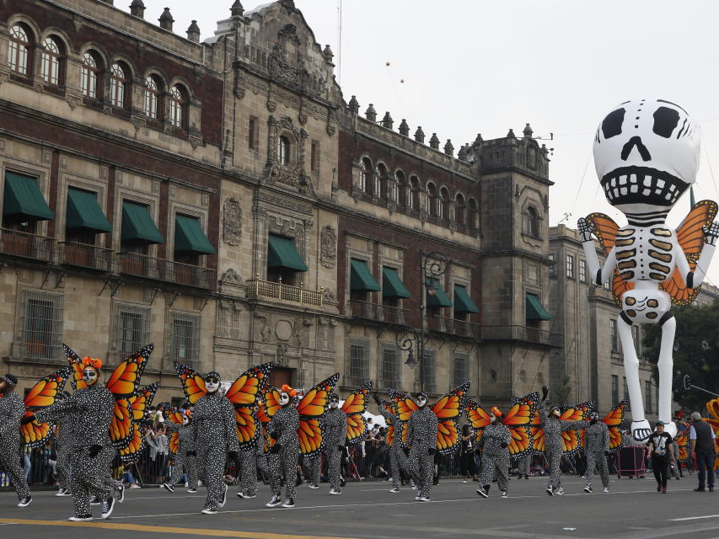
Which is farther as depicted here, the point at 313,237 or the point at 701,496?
the point at 313,237

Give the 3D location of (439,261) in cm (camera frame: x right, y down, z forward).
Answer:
(357, -36, 4682)

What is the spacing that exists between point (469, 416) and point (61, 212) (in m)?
14.5

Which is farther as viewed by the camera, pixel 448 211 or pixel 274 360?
pixel 448 211

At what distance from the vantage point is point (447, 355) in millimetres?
46817

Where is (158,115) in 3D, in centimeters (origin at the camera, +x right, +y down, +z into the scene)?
(-654, -501, 3424)

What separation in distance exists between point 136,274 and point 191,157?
484 centimetres

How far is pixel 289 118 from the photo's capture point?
3884cm

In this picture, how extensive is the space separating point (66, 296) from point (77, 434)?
17.2m

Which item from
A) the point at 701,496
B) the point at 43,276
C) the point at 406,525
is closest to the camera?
the point at 406,525

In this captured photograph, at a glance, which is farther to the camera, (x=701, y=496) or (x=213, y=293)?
(x=213, y=293)

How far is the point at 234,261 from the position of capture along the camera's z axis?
3612 centimetres

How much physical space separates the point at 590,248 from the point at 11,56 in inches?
665

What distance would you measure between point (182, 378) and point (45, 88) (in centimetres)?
1722

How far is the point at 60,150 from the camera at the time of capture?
30.7 meters

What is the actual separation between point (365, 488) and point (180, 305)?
12201mm

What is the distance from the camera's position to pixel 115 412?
47.6 feet

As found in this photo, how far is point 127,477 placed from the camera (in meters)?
23.4

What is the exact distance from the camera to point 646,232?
2390 centimetres

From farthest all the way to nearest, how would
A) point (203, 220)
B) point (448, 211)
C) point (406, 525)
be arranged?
point (448, 211), point (203, 220), point (406, 525)

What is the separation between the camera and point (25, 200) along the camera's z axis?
29.1 metres

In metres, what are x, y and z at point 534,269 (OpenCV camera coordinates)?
(8.47, 0.02, 50.79)

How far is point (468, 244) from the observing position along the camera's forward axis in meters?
49.3
